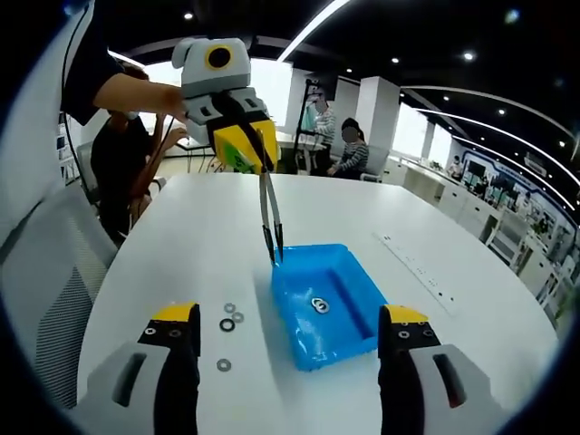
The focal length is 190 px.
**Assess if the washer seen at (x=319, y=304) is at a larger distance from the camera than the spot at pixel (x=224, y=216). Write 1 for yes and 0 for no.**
0

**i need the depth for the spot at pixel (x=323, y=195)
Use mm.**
632 millimeters

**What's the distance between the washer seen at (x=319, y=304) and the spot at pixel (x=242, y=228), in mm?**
227 millimeters

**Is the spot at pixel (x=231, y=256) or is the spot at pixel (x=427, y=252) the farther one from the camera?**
the spot at pixel (x=427, y=252)

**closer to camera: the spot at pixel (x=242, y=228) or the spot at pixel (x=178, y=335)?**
the spot at pixel (x=178, y=335)

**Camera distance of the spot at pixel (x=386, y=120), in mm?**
3457 millimeters

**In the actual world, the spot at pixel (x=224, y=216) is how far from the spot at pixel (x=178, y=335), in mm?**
356 millimeters

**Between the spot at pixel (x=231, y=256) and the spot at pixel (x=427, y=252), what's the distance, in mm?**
468 millimeters

